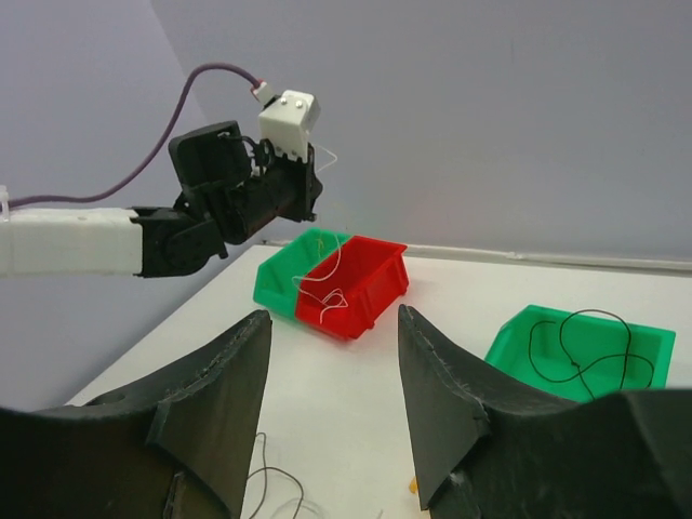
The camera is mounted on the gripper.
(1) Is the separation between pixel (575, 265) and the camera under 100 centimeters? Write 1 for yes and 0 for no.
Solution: 1
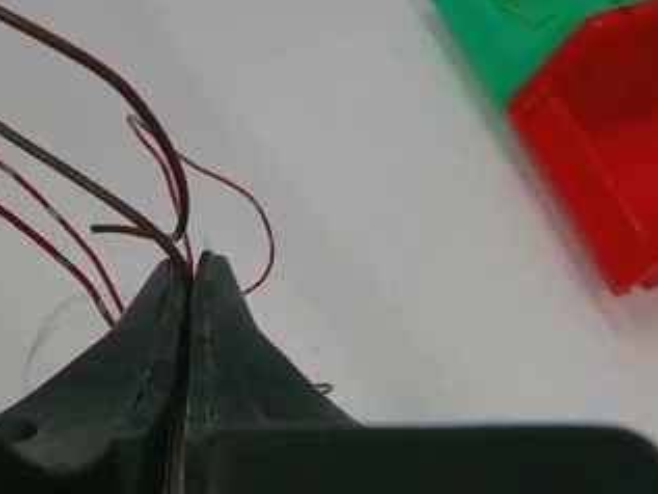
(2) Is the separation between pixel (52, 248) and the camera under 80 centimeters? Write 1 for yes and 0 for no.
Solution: 1
